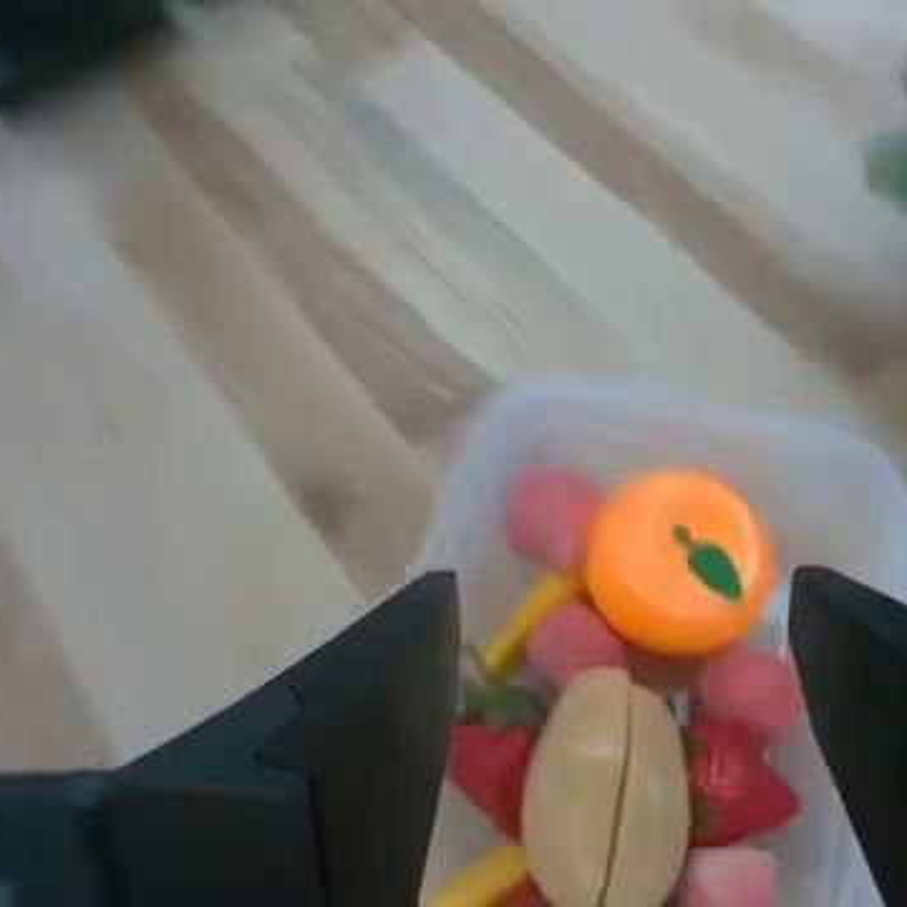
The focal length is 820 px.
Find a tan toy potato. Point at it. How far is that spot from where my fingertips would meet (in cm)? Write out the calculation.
Where the fingertips would meet: pixel (630, 599), depth ≈ 10.9 cm
Tan toy potato: pixel (605, 782), depth ≈ 18.6 cm
Forward = object depth − fingertip depth = 18.6 − 10.9 = 7.7 cm
Right of the fingertips ≈ 0.2 cm
Down from the fingertips ≈ 5.5 cm
Straight-line distance = √(forward² + right² + down²) = √(7.7² + 0.2² + 5.5²) = 9.5 cm
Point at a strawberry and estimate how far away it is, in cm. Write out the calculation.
Location: (744, 802)
Opposite edges: (738, 726), (746, 836)
Size in the image = √((746 − 738)² + (836 − 726)²) = 110 px
Real size ≈ 2.7 cm
Depth = focal length × real size ÷ size in the image = 820 × 2.7 ÷ 110 = 20.1 cm
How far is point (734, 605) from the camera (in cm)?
21.3
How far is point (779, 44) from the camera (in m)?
0.38
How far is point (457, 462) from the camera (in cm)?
28.9
